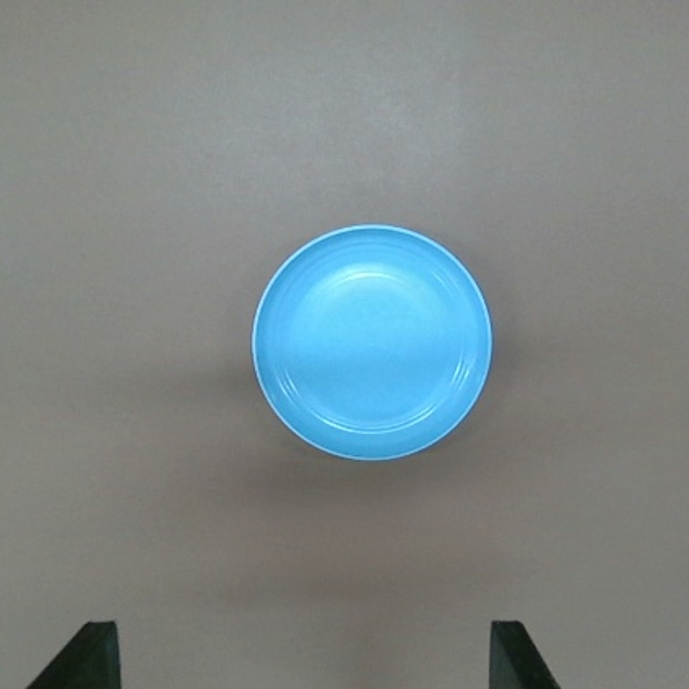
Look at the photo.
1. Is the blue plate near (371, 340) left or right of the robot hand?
The blue plate near (371, 340)? right.
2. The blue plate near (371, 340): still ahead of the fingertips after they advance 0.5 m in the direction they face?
No
